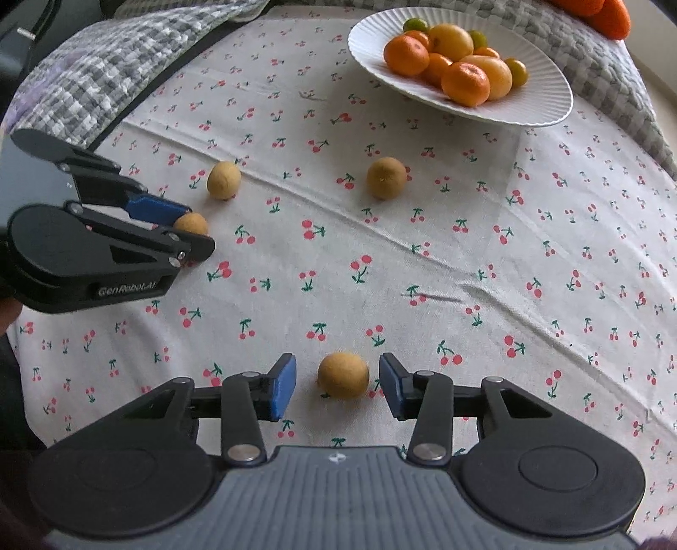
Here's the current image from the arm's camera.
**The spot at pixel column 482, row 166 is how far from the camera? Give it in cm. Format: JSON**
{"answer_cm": 21}

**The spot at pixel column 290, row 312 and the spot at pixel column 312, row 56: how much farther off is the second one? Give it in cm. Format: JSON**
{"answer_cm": 8}

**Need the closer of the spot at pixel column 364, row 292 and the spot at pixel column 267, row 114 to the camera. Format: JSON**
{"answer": "spot at pixel column 364, row 292"}

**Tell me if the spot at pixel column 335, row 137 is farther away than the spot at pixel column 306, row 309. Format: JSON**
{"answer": true}

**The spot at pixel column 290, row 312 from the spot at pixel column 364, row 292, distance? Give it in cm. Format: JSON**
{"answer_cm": 5}

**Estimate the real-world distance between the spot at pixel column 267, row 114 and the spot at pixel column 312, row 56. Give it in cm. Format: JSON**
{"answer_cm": 10}

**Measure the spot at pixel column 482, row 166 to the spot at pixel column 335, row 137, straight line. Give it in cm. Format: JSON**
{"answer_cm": 12}

